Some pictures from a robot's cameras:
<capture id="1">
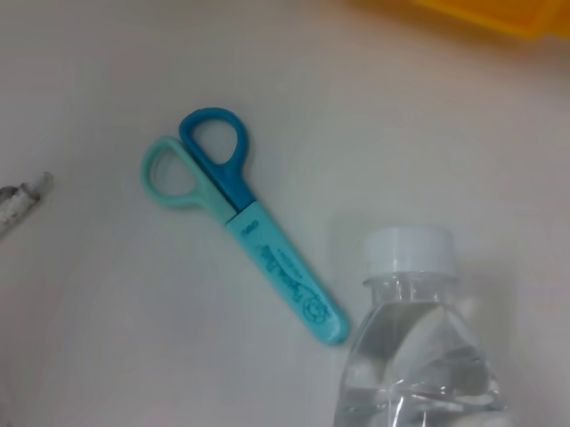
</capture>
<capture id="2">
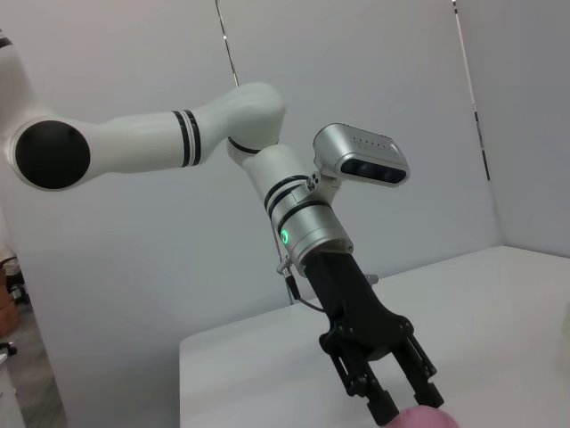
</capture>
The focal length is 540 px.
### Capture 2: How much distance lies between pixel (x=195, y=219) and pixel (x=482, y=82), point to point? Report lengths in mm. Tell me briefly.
roughly 546 mm

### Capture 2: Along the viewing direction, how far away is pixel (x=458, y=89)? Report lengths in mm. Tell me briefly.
The camera is 972 mm from pixel (x=458, y=89).

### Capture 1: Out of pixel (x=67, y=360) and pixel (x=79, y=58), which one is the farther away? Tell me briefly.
Pixel (x=79, y=58) is further away.

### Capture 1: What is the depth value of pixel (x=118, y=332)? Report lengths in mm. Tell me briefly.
About 236 mm from the camera.

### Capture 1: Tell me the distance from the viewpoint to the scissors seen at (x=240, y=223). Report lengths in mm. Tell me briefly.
Around 230 mm.

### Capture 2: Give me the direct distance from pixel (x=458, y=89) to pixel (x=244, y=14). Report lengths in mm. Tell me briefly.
About 400 mm apart.

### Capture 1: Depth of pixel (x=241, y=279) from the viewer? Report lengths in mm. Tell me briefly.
231 mm from the camera.

